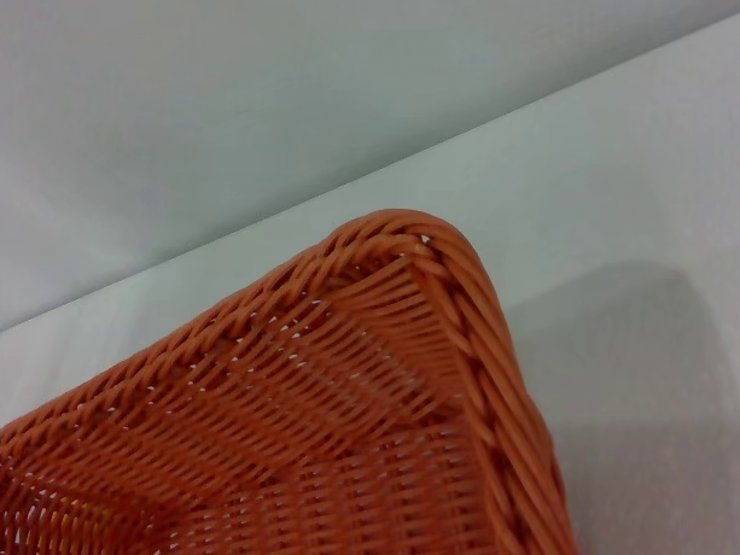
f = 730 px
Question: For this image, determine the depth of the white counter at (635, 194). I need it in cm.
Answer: The camera is 35.6 cm from the white counter at (635, 194).

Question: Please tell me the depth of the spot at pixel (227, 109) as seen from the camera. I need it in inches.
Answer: Depth: 18.4 in.

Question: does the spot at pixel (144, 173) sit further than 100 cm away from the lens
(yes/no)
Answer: No

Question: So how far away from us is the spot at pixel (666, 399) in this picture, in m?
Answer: I'd estimate 0.292 m.

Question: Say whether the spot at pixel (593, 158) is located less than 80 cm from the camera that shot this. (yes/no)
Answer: Yes

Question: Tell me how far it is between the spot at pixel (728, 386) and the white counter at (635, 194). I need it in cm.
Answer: Somewhere around 11.2 cm.

